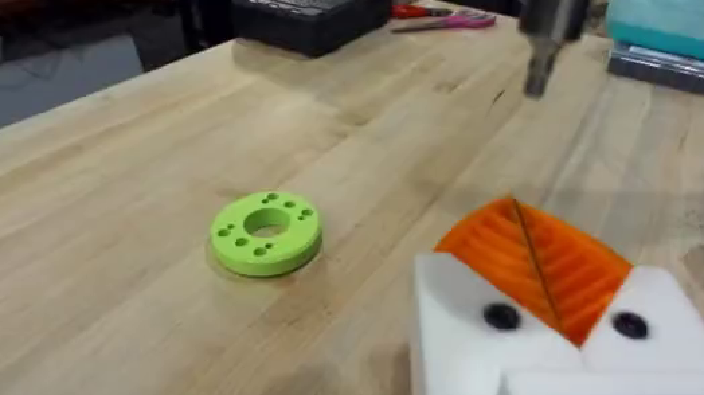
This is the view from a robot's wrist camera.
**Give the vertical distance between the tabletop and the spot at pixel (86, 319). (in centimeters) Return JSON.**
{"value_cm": 0}

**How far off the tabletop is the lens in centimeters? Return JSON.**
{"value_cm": 29}

